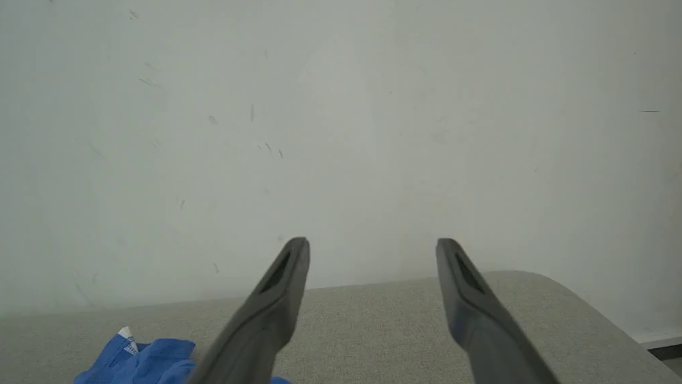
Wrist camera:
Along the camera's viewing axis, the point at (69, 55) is 50.5 centimeters out.
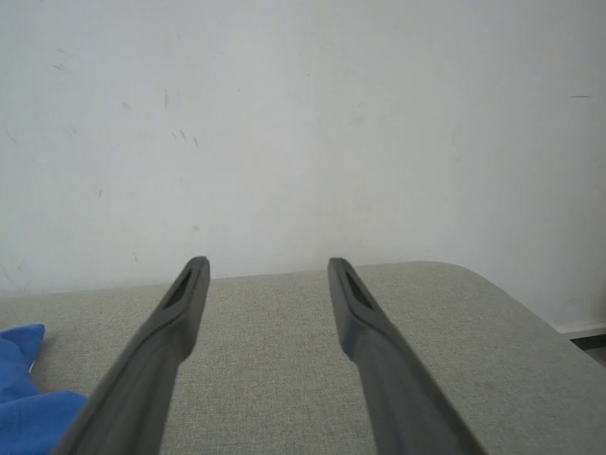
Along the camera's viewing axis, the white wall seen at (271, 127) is 47.4 centimeters out.
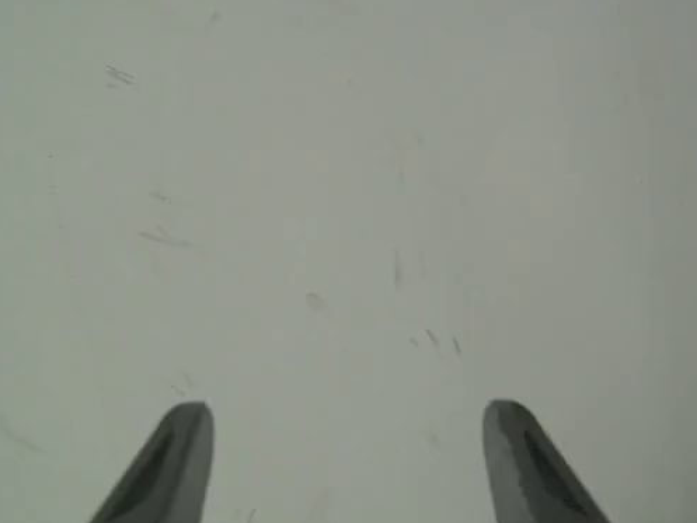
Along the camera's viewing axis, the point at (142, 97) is 39.3 centimeters out.
